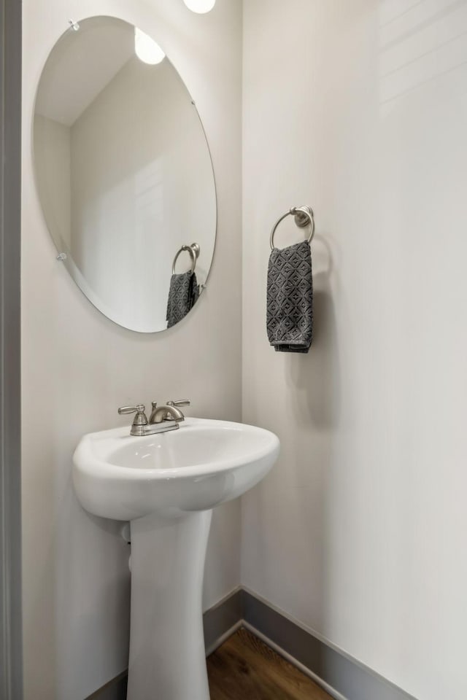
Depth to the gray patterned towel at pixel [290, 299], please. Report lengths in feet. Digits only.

4.1

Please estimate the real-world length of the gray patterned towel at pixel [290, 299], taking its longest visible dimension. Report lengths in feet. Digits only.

1.0

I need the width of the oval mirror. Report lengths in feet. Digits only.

1.6

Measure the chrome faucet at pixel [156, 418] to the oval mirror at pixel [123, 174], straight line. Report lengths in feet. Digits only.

2.3

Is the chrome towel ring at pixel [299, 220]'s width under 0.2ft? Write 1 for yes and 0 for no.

0

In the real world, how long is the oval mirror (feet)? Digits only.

2.9

